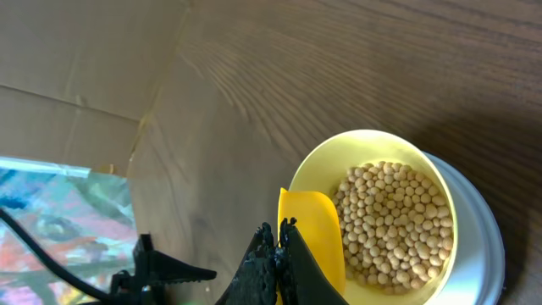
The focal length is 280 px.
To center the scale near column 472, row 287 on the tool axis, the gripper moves 0.12 metres right and 0.07 metres down.
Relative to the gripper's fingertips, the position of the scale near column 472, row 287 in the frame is lower.
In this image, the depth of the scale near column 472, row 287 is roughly 0.16 metres.
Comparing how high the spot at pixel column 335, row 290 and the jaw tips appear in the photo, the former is lower.
